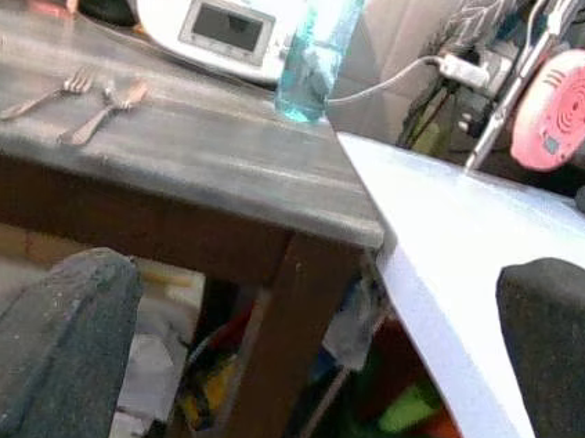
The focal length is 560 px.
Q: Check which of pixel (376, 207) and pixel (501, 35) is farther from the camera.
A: Pixel (501, 35)
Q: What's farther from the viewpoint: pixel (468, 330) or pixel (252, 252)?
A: Pixel (252, 252)
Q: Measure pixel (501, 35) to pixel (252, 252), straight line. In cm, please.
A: About 68.5 centimeters
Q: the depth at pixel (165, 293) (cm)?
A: About 107.8 centimeters
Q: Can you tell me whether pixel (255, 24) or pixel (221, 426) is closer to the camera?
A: Pixel (221, 426)
